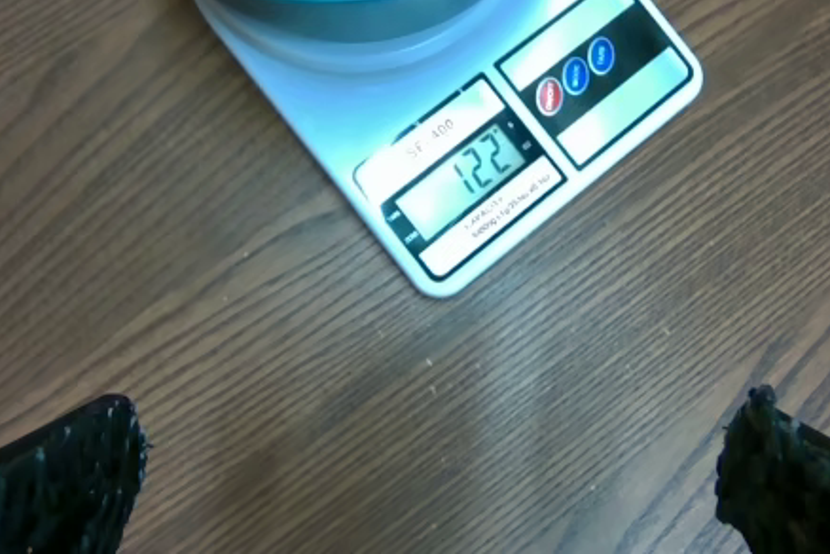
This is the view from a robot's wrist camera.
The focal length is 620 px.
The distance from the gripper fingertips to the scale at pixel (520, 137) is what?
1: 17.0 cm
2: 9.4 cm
1

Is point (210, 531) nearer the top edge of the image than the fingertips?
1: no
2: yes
1

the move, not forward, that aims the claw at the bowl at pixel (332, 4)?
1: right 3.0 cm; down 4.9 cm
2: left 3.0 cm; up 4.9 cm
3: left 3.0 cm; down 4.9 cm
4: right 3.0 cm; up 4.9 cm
2

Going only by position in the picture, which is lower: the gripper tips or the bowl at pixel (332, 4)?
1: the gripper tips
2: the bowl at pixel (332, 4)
1

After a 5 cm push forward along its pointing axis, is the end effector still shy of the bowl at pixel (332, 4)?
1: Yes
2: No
1

